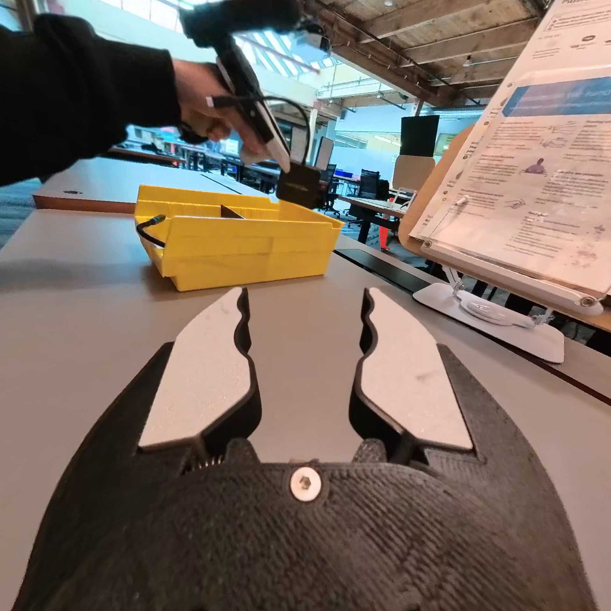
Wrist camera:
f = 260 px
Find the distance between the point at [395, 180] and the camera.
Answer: ~1.98 meters.
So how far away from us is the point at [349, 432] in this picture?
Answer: ~0.20 meters.
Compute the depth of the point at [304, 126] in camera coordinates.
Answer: ~2.02 meters.
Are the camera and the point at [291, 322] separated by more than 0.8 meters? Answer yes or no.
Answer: No.
